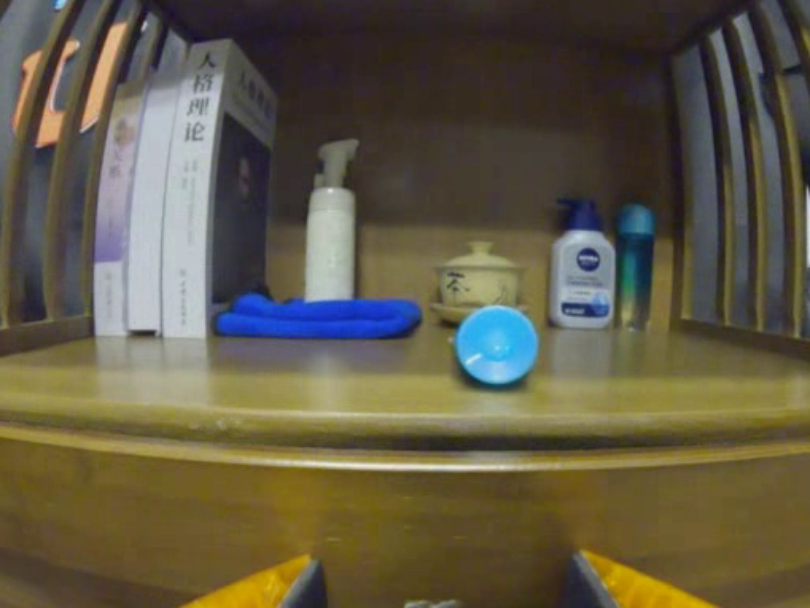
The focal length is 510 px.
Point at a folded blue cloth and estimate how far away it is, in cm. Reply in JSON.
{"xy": [319, 317], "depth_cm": 35.1}
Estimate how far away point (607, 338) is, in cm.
38.9
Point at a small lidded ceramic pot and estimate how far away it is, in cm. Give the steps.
Pixel: (478, 279)
Edges: (436, 291), (517, 267)
Apparent size = sqrt((517 - 436)^2 + (291 - 267)^2) = 84 px
Actual size ≈ 7.2 cm
Distance = focal length * actual size / apparent size = 510 * 7.2 / 84 = 43.7 cm
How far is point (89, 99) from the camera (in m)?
0.27
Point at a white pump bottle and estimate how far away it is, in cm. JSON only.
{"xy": [331, 225], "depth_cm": 43.3}
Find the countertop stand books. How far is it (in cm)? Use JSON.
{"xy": [182, 198], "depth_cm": 31.4}
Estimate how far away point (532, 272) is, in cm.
49.3
